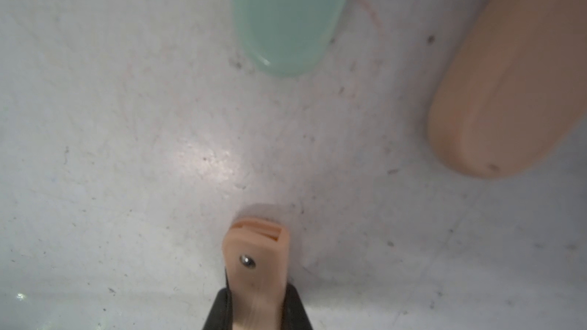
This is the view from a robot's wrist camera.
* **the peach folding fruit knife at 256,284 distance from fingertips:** 0.7 inches
